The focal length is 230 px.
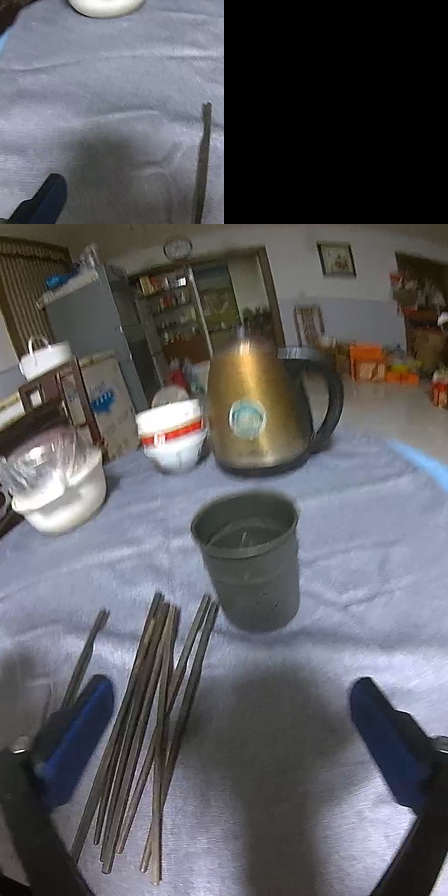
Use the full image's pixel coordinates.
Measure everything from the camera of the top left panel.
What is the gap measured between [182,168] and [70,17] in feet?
1.107

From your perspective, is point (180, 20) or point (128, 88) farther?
point (180, 20)

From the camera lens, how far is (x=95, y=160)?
0.797 feet

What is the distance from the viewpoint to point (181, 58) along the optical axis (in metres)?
0.324

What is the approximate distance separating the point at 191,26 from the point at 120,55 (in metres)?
0.144

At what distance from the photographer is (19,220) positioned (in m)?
0.074

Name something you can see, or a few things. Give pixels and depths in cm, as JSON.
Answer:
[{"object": "single dark chopstick", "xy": [200, 171], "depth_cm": 22.4}]

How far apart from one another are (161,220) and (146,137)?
92 mm

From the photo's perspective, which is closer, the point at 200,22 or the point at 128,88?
the point at 128,88

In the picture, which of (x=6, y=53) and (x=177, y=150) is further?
(x=6, y=53)

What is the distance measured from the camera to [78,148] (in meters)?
0.253

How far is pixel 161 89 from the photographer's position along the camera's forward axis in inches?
11.46

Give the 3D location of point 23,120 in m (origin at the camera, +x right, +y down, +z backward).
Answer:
(-0.112, 0.010, -0.279)

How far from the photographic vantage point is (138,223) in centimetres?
20.1

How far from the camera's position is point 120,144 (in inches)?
9.89

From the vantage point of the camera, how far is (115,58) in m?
0.332

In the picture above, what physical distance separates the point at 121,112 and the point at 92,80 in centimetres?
6.6

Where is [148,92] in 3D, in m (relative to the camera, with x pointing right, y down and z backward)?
(0.045, -0.025, -0.291)
